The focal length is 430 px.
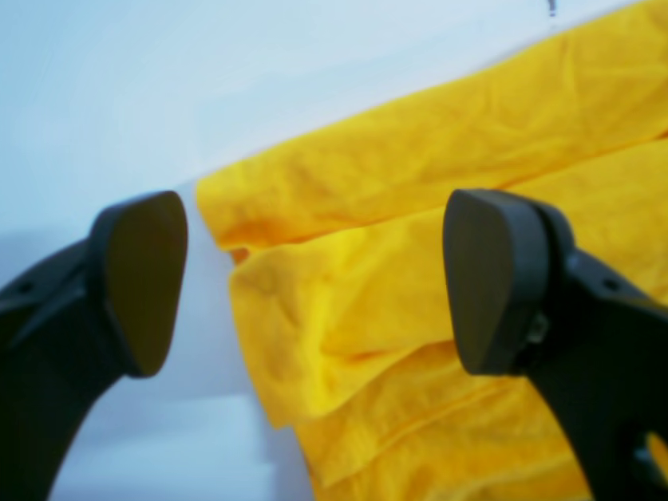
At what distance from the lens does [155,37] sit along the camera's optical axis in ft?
0.57

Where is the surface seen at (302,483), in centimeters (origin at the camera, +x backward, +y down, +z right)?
(-21.2, 11.3, -1.6)

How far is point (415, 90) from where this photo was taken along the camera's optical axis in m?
0.16

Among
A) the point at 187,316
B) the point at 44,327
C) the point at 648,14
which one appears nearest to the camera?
the point at 44,327

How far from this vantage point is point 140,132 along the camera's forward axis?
183 millimetres

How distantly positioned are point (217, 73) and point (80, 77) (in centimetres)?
6.2

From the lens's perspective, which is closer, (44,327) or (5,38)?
(44,327)

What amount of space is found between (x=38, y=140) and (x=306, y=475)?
0.20 m

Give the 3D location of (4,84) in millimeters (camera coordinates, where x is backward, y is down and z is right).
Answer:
(-187, -74, -146)

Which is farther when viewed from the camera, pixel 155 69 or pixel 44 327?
pixel 155 69

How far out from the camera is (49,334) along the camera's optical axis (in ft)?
0.22

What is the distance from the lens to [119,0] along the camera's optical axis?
6.73 inches

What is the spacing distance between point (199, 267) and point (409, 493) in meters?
0.13

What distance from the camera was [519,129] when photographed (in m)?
0.16

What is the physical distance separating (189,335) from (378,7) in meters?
0.16

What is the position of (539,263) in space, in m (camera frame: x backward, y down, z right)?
(-0.072, 0.002, 0.034)

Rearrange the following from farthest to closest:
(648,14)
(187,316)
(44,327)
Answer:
(187,316)
(648,14)
(44,327)

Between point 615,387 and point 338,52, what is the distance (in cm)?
14.1

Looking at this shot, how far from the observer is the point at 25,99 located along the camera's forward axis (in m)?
0.19

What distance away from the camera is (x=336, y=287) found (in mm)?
171

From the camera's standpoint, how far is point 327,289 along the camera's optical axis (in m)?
0.17

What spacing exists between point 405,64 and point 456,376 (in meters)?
0.12
